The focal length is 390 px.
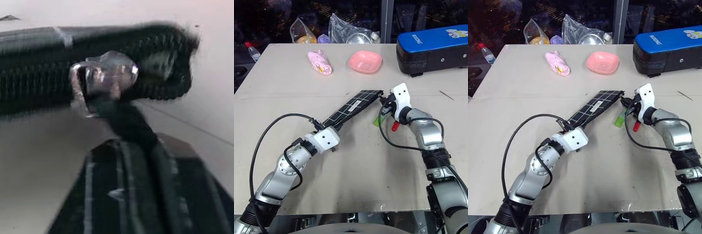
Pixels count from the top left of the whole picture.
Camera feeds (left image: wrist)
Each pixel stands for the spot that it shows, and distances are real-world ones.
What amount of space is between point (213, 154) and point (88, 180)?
0.096 meters

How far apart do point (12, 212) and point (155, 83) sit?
0.079 meters

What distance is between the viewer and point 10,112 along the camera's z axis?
8.7 centimetres

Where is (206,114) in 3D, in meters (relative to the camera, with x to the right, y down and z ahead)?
(0.038, -0.001, 0.170)

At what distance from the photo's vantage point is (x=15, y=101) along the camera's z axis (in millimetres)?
84

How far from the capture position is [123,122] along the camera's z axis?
8.6cm

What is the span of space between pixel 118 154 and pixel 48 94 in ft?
0.070

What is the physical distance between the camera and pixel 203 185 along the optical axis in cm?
7.0

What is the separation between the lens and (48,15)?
0.237 meters

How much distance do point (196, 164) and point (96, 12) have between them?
180 millimetres

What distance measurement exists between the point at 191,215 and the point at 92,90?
3.5 cm

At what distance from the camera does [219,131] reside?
16.4 cm

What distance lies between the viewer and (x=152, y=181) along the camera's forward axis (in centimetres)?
7.2

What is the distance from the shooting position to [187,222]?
0.063m

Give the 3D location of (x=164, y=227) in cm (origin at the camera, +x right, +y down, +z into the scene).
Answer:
(0.8, 1.8, 6.4)

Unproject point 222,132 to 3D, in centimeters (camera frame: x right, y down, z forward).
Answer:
(4.4, 0.6, 16.4)

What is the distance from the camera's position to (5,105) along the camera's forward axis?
8.4 cm
